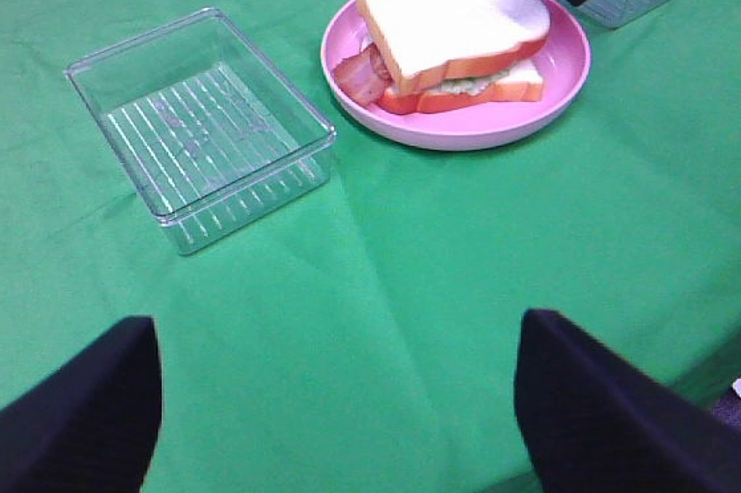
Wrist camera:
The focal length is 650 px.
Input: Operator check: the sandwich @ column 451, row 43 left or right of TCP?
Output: Right
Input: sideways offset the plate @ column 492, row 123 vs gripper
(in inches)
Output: 4.9 inches right
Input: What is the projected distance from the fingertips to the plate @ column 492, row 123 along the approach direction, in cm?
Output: 38.2 centimetres
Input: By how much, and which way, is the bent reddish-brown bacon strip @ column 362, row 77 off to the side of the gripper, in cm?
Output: 2.7 centimetres right
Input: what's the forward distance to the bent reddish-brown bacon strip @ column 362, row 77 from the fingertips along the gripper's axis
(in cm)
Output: 40.3 centimetres
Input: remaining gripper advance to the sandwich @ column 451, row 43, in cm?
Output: 39.6 centimetres
